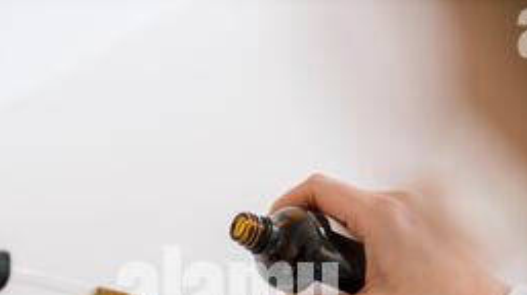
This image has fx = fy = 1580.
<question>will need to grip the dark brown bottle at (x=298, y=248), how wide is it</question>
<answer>~45 mm</answer>
